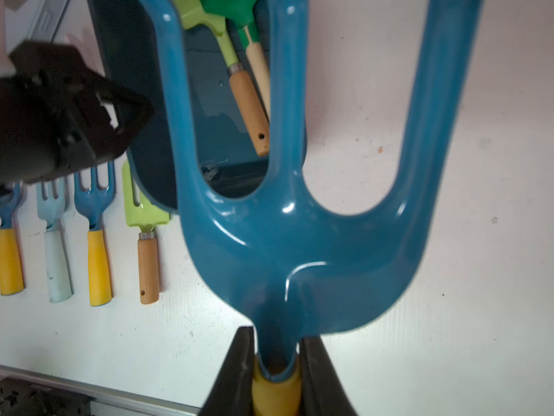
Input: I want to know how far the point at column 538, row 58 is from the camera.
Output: About 214 millimeters.
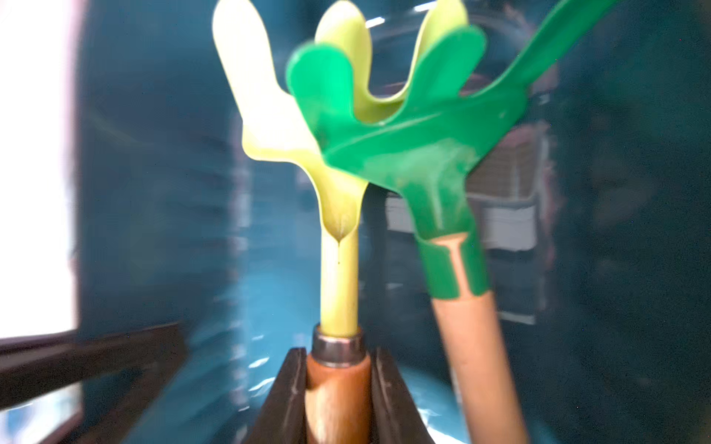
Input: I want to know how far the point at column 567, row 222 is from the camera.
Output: About 86 millimeters.
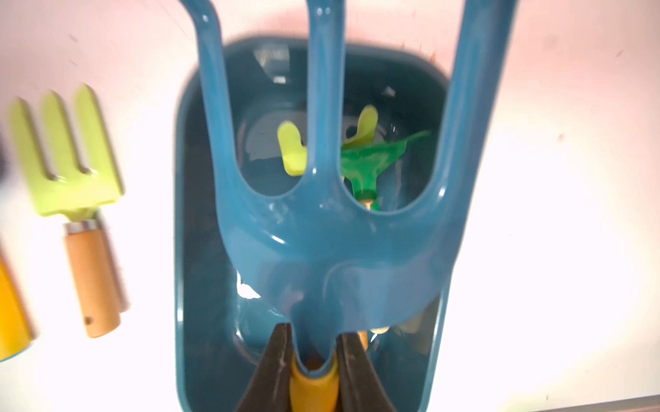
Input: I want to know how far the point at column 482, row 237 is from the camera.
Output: About 209 millimeters.
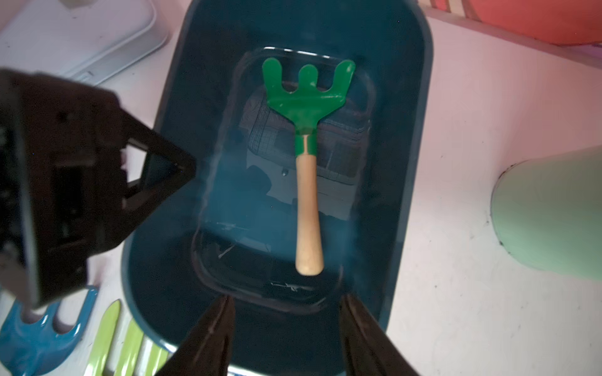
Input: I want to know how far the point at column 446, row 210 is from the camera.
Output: About 220 millimeters.
